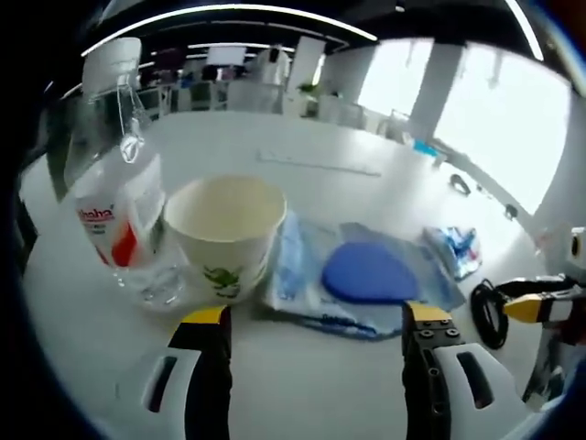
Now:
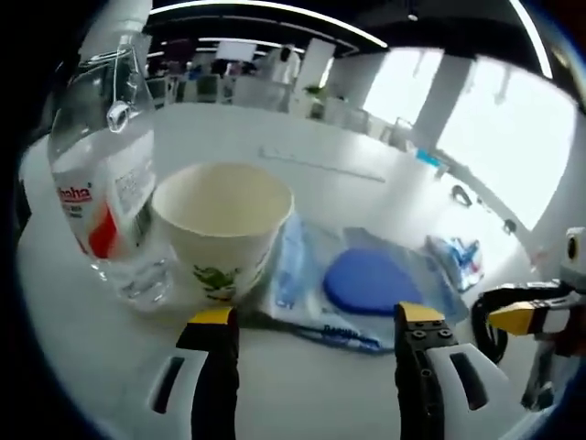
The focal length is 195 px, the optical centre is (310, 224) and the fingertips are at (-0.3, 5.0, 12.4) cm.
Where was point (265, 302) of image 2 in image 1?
[268, 296]
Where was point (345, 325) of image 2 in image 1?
[342, 314]
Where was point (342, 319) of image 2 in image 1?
[340, 308]
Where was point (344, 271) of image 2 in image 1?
[341, 264]
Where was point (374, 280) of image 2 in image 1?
[369, 271]
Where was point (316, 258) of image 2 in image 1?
[314, 253]
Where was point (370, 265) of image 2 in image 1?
[366, 257]
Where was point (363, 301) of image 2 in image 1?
[359, 291]
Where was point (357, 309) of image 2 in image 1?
[354, 298]
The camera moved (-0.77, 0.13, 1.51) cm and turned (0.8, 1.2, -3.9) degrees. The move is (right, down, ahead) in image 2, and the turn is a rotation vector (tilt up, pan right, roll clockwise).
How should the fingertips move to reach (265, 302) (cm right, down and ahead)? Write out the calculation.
In image 1: (268, 296)
Lens distortion: small
Without the rotation = (268, 296) rotated by (-0.8, -1.2, 3.9) degrees = (259, 296)
Parallax in x = 259 - 265 = -6 px, too small to triangulate
Depth by eye ≈ 11.8 cm
Right of the camera ≈ -2.9 cm
Down from the camera ≈ 5.1 cm
Offset = (right, down, depth) - fingertips = (-2.9, 5.1, 11.8) - (-0.3, 5.0, 12.4) = (-2.6, 0.1, -0.6) cm
Between the fingers? maybe
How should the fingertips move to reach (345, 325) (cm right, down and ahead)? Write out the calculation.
In image 1: (342, 314)
Lens distortion: too large to triangulate
Depth by eye ≈ 13.0 cm
Right of the camera ≈ 2.7 cm
Down from the camera ≈ 7.6 cm
Offset = (right, down, depth) - fingertips = (2.7, 7.6, 13.0) - (-0.3, 5.0, 12.4) = (3.0, 2.6, 0.6) cm
Between the fingers? no
